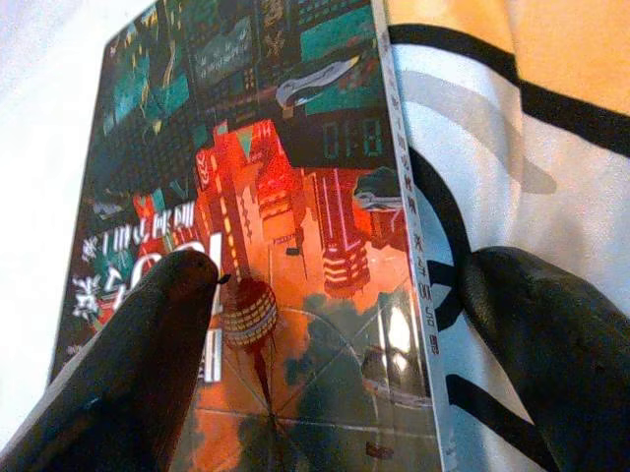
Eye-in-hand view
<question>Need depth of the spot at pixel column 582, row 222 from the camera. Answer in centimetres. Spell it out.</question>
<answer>nine centimetres</answer>
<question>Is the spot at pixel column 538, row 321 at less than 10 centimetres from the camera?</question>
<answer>yes</answer>
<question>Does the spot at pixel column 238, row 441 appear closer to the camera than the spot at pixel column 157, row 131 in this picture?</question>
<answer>yes</answer>
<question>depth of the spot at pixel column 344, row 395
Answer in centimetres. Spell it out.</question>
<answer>nine centimetres</answer>
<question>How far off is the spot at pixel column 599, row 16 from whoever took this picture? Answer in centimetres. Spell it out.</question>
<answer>nine centimetres</answer>
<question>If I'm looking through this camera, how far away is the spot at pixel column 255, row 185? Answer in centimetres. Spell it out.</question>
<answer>eleven centimetres</answer>
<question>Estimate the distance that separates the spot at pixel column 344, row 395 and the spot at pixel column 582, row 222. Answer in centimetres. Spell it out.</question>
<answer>six centimetres</answer>
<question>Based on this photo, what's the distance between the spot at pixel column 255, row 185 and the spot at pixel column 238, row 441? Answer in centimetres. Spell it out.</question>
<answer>seven centimetres</answer>
